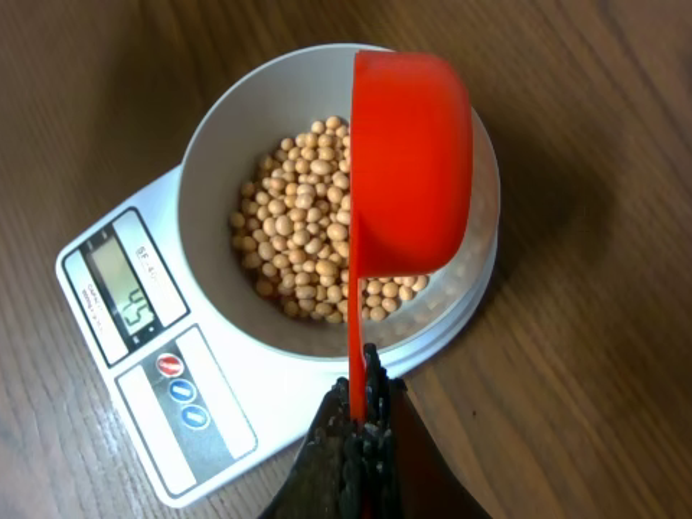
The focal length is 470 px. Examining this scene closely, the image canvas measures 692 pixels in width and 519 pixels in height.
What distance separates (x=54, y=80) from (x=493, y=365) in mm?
314

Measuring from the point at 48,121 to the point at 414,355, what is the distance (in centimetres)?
26.4

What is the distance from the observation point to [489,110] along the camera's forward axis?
0.254 metres

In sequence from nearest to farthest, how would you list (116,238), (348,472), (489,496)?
(348,472), (489,496), (116,238)

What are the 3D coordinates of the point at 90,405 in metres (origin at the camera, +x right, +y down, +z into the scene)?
(-0.140, 0.080, 0.257)

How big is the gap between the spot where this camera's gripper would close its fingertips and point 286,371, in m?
0.132

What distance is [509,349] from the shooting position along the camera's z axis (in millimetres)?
232

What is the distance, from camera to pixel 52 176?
0.284 m

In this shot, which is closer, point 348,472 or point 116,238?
point 348,472

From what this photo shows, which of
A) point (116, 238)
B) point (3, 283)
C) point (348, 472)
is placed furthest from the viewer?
point (3, 283)

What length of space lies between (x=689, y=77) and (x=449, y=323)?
0.624ft

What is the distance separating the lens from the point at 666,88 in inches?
9.58

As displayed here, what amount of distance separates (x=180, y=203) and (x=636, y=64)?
24.5 cm

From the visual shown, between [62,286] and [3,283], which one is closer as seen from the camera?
[62,286]

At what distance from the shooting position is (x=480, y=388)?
0.231 m

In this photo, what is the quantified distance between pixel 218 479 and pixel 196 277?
112mm

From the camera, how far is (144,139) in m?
0.280

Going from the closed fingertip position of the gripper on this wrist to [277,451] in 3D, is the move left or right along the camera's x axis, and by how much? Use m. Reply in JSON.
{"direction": "left", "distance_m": 0.033}

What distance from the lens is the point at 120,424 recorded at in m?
0.253

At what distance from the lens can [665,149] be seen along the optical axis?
0.238 metres

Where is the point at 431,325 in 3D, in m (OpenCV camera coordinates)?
(0.029, 0.022, 0.156)

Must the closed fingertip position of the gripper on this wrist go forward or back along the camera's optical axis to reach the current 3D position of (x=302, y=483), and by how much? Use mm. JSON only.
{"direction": "back", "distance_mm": 31}

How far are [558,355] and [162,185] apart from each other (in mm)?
220

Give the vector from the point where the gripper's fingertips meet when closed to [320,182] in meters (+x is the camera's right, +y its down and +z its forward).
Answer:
(-0.012, -0.068, 0.112)

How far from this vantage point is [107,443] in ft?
0.826

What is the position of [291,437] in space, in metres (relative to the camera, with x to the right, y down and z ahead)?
(-0.025, 0.083, 0.219)

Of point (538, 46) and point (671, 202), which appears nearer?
point (671, 202)
